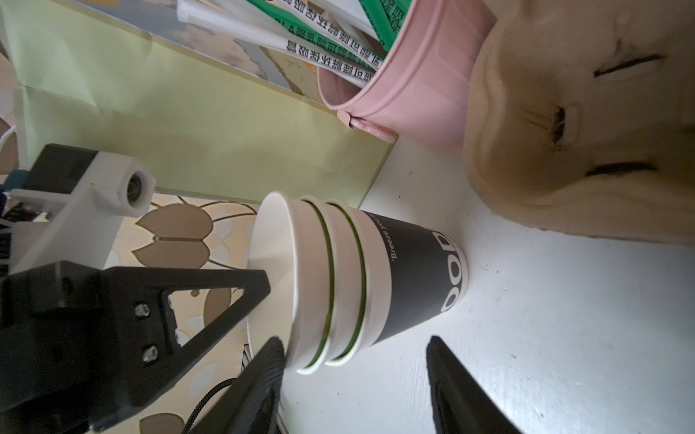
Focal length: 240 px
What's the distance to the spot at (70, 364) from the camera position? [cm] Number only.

10.5

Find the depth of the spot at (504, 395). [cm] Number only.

16.0

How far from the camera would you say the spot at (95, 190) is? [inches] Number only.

5.5

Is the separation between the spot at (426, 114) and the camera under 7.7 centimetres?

no

